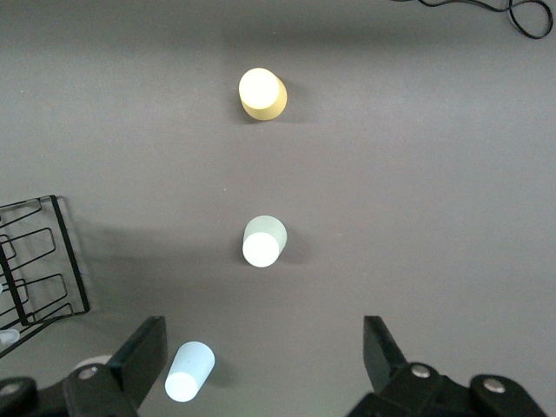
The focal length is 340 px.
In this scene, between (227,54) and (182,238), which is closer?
(227,54)

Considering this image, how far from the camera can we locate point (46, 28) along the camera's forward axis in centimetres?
55.4

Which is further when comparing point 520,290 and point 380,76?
point 520,290

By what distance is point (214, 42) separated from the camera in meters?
0.545

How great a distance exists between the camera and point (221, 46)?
1.792ft

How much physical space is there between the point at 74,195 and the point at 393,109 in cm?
57.9

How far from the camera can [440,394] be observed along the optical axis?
9.6 cm

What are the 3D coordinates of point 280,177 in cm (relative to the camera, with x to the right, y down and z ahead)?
(0.0, -5.5, 58.0)

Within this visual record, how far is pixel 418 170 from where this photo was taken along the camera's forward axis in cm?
56.8

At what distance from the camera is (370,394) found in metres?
0.087

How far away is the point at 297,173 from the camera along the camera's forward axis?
0.577 metres

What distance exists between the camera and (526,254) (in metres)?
0.585

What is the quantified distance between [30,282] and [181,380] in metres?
0.352

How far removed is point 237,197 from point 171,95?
0.205 m

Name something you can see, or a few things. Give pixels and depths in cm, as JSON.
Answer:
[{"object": "pale blue cup", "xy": [189, 372], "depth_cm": 57.1}]

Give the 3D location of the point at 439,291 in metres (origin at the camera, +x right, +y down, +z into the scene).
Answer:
(0.287, 0.148, 0.604)

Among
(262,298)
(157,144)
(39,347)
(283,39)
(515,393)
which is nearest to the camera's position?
(515,393)

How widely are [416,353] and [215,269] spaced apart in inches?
16.03
